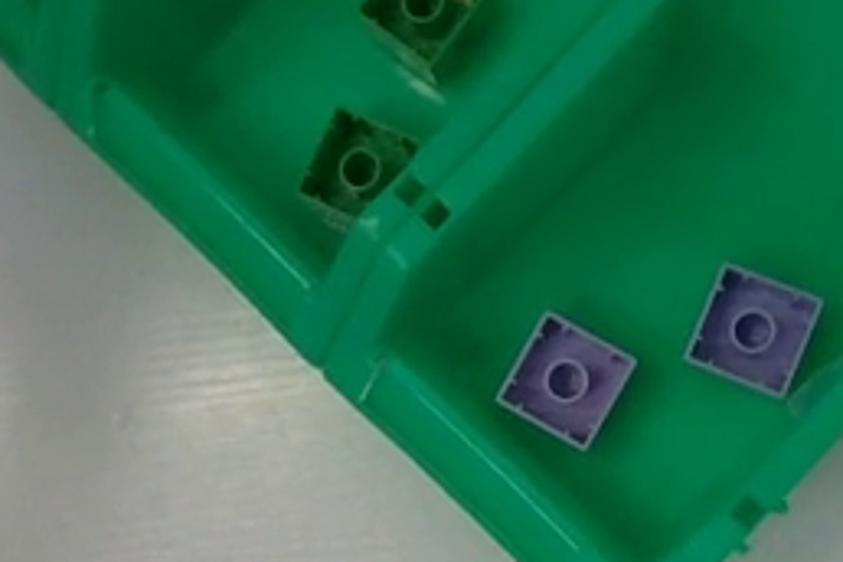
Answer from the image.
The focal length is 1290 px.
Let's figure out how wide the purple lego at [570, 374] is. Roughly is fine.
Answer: Approx. 3 centimetres.
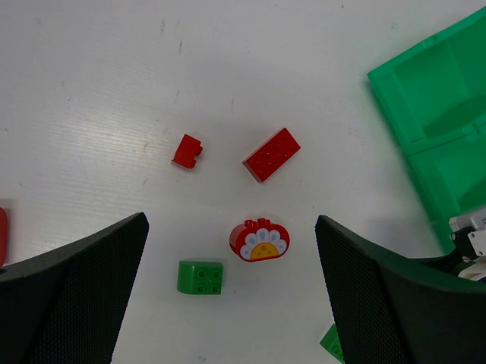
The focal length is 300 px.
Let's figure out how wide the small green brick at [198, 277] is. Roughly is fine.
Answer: Approx. 3 centimetres.
